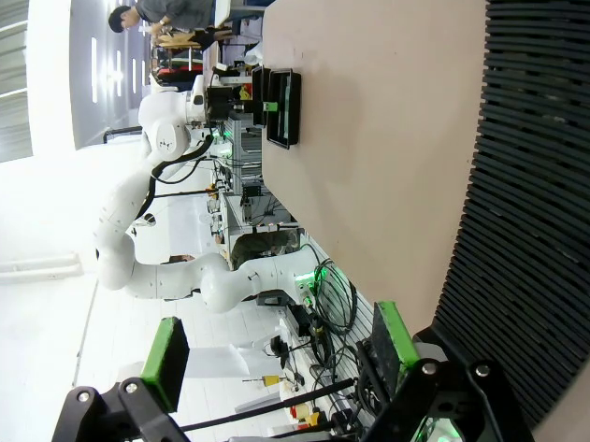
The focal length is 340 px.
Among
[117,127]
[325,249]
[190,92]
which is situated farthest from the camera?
[117,127]

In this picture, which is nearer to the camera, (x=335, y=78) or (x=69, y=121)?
(x=335, y=78)

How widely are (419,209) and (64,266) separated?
442.9cm

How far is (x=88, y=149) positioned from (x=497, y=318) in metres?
4.144

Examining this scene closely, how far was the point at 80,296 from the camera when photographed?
334.8 cm

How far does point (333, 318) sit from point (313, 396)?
0.301 metres

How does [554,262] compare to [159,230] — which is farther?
[159,230]

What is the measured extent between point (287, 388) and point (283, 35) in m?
1.314

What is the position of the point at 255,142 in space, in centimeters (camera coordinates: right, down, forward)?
(-32.5, -65.3, 275.4)

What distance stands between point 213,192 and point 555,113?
2.823 metres

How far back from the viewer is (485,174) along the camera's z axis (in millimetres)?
274

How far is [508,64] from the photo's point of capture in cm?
22.4

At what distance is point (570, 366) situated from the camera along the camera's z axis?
0.612 feet

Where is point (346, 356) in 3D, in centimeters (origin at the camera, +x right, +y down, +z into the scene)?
(15.3, 40.1, 94.3)

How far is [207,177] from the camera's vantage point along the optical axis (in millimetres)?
3115

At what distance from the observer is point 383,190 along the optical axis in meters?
0.476

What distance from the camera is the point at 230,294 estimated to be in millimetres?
988

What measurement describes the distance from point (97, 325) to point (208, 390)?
1473mm

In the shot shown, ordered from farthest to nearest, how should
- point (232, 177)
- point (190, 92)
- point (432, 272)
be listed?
point (232, 177) > point (190, 92) > point (432, 272)

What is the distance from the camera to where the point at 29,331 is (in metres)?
2.692

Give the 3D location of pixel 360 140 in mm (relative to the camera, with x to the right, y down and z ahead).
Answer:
(103, -127, 520)

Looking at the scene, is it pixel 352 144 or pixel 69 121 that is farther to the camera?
pixel 69 121

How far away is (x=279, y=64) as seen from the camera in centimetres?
85.9
